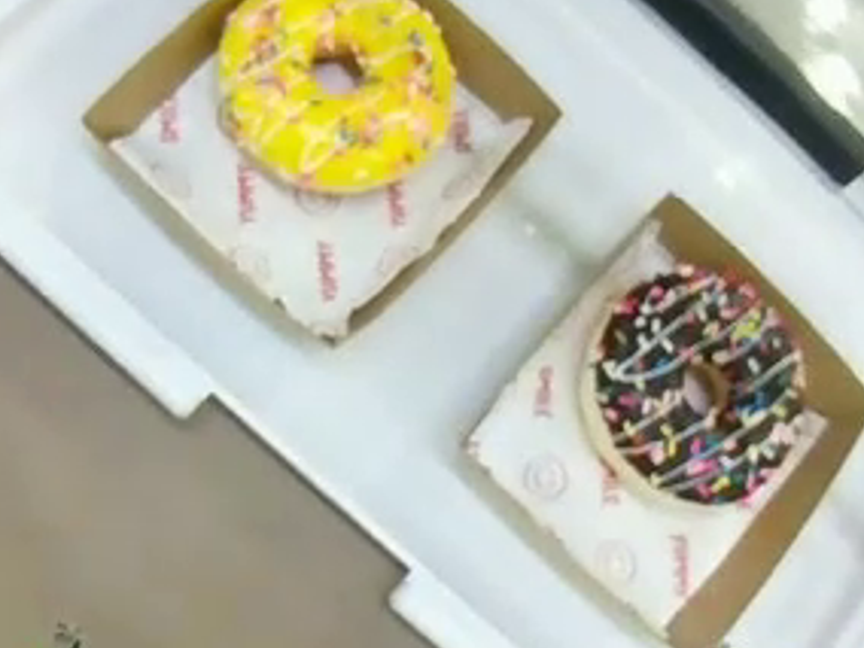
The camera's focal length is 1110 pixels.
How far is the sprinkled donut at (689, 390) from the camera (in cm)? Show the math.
Physical span: about 9.4 cm
Edge pixels: (692, 266), (692, 503)
Span in pixels = 503 - 266 = 237 px
Depth = focal length * physical span / span in pixels = 1110 * 9.4 / 237 = 44.0 cm
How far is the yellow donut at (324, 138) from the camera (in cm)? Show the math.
Physical span: about 9.0 cm
Edge pixels: (223, 79), (451, 79)
Span in pixels = 451 - 223 = 228 px
Depth = focal length * physical span / span in pixels = 1110 * 9.0 / 228 = 43.8 cm
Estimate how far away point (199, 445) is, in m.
0.413
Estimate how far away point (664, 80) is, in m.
0.473
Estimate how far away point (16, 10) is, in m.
0.407
